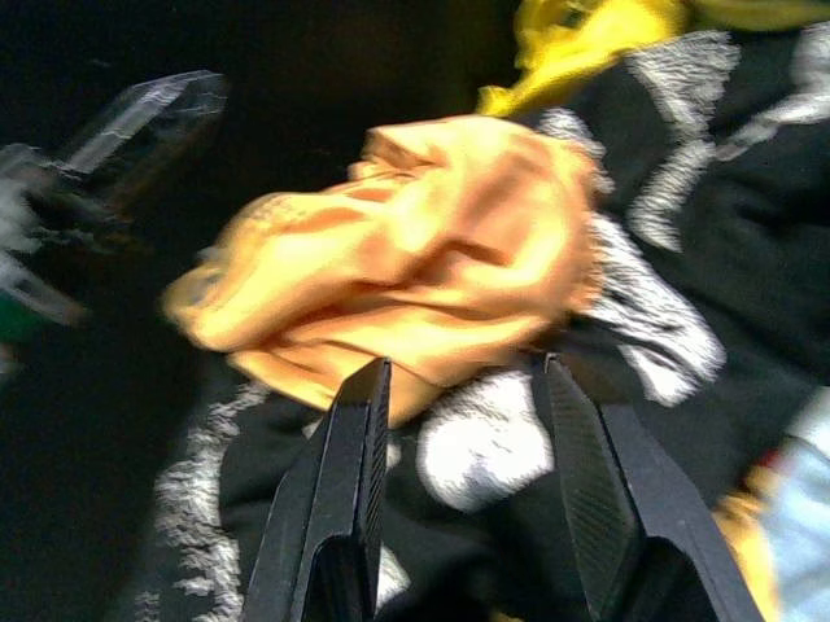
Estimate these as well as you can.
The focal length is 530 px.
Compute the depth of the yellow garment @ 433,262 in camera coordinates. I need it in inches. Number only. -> 7.1
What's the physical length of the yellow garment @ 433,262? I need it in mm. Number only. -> 155
